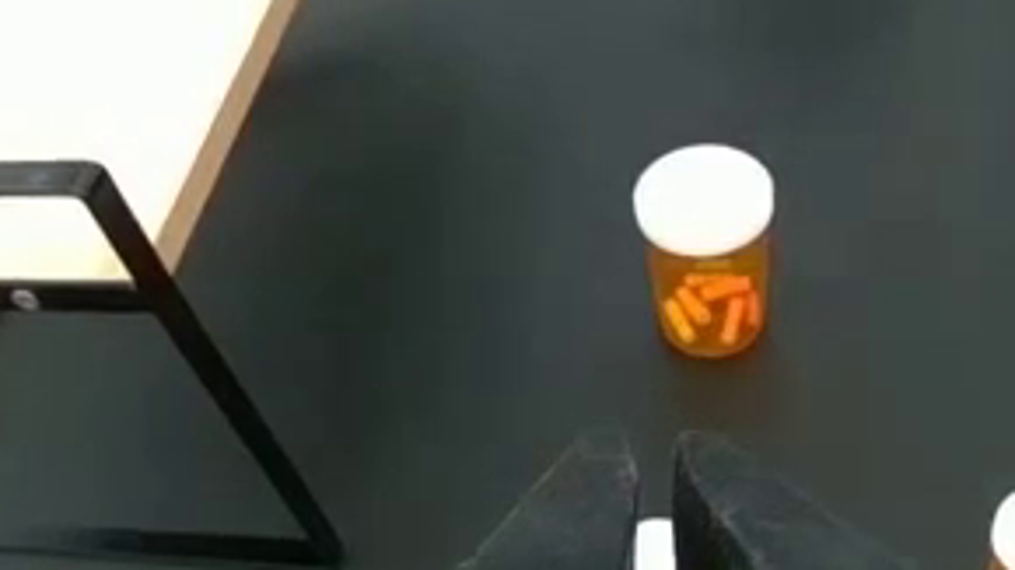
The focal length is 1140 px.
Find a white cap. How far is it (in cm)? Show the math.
Pixel: (708, 187)
Endpoints: (635, 201), (771, 201)
Apparent size = 771 − 635 = 136 px
Actual size ≈ 4.4 cm
Distance from the camera = focal length × actual size ÷ apparent size = 1140 × 4.4 ÷ 136 = 36.9 cm
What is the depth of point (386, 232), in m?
0.48
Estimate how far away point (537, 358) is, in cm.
42.9
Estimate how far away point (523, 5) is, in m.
0.57
